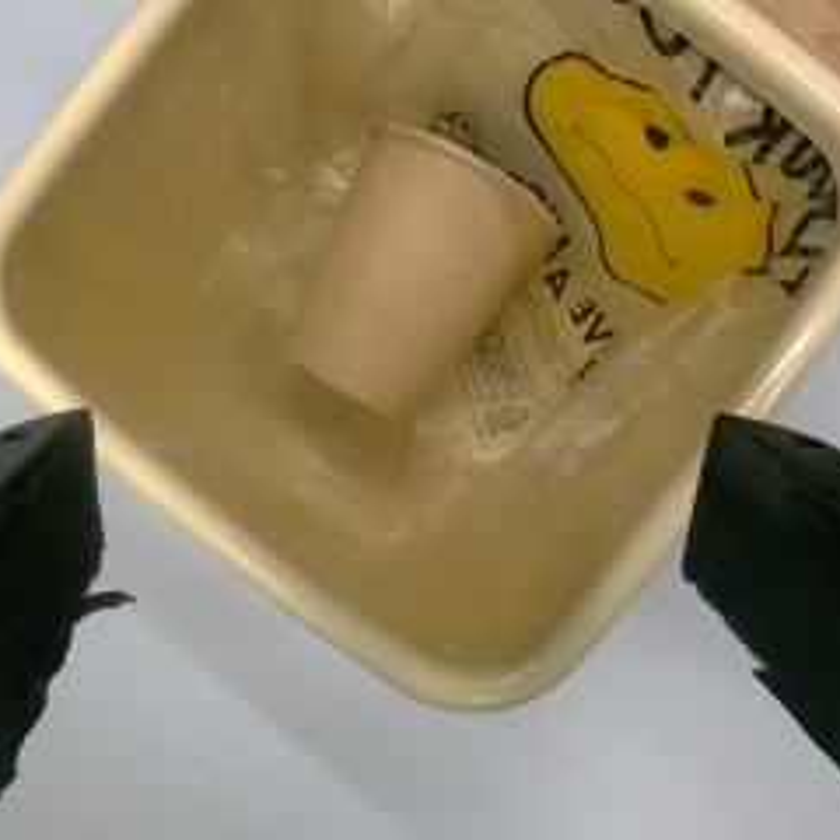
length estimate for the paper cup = 8.2 cm
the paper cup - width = 5.6 cm
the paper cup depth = 23.4 cm
